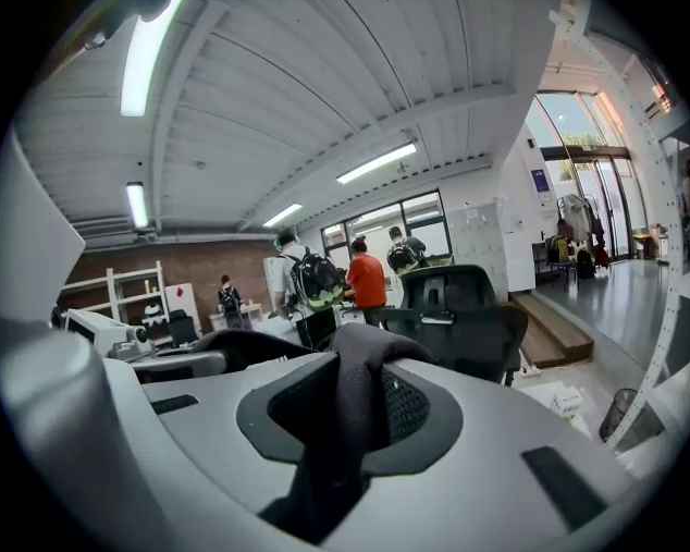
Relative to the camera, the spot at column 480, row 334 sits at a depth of 395 millimeters.
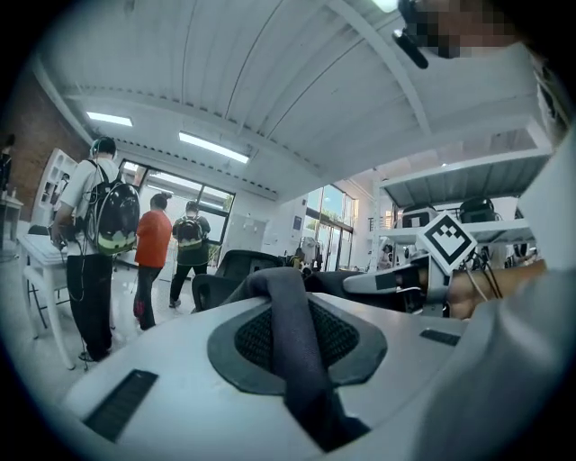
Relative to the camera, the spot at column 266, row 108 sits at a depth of 1488 millimeters.
